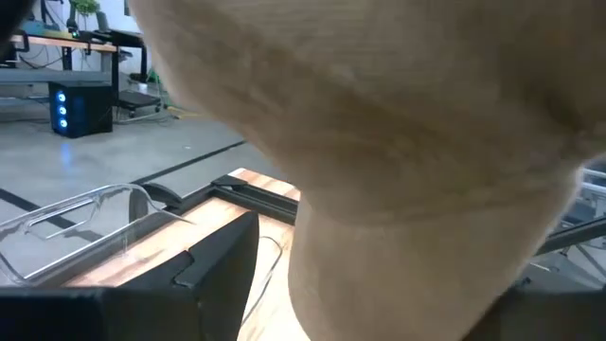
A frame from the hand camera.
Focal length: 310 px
**Estimate how far pixel <156, 181> lies from pixel <337, 185> in the physical scene. In m, please. Use a full sentence.**
As the crow flies, pixel <337, 185> to pixel <156, 181> is 2.56 m.

**How far off is pixel <137, 115> from whoever took this picture? In m, please. Use a full sentence.**
Measured from the camera, pixel <137, 115> is 3.73 m away.

**How far is pixel <156, 181> beyond pixel <337, 185> as seen from the camera? In m, please. Use a full sentence.**
Compared with pixel <337, 185>, pixel <156, 181> is farther from the lens by 2.29 m.

**Looking at this photo, what's the depth of pixel <374, 294>? In m, please. Use a full sentence.**
Pixel <374, 294> lies at roughly 0.07 m from the camera.

**What distance is pixel <92, 94> from the camera at? In m, please. Use a full sentence.**
The z-distance from the camera to pixel <92, 94> is 2.84 m.

**Tell me the distance between pixel <92, 94> and pixel <137, 115>. In m, please. Use a full sentence.**
The 3D distance between pixel <92, 94> and pixel <137, 115> comes to 0.89 m.

